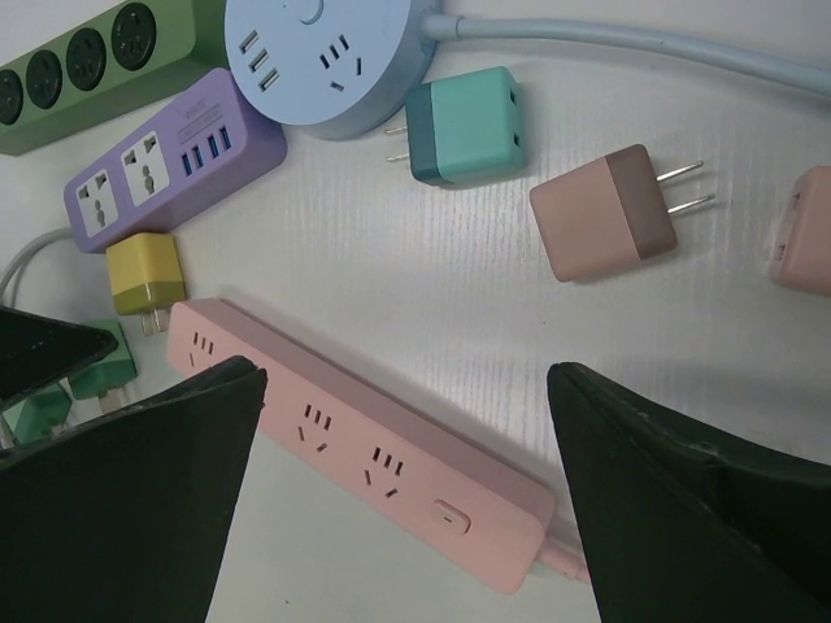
the teal plug at <465, 129> breadth	1.9 inches
closer to camera (the teal plug at <465, 129> vs the green plug at <33, 418>)	the teal plug
